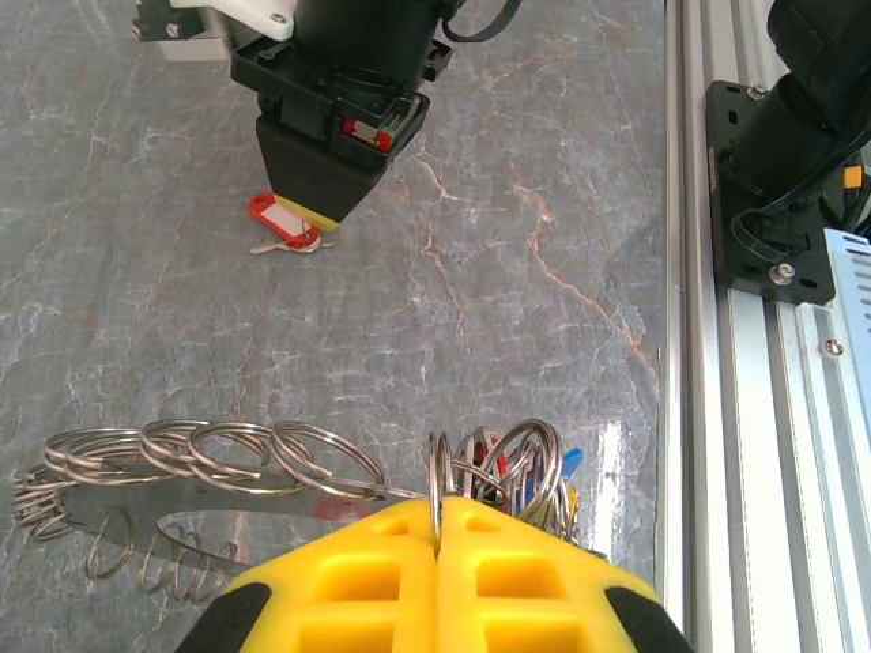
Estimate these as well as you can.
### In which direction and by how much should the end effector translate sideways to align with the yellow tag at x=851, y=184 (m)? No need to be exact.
Probably 0.29 meters right.

